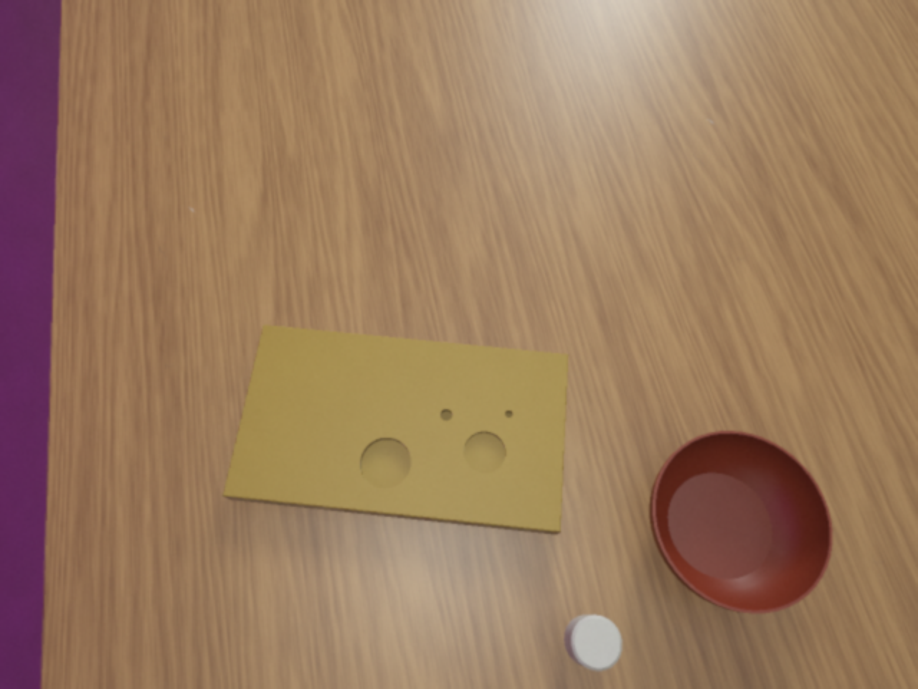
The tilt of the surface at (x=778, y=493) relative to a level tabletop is 49 degrees.
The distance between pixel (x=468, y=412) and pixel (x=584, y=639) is 4.7 inches.
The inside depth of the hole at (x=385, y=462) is 0.2 inches.
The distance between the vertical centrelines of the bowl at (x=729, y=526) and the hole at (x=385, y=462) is 6.7 inches.
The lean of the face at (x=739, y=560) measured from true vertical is 90 degrees.
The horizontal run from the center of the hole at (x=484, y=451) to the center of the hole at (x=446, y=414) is 1.1 inches.
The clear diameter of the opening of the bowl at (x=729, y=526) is 3.1 inches.
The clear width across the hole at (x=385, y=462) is 1.0 inches.
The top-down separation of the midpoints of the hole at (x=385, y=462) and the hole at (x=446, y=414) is 1.5 inches.
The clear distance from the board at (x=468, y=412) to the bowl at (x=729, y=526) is 1.6 inches.
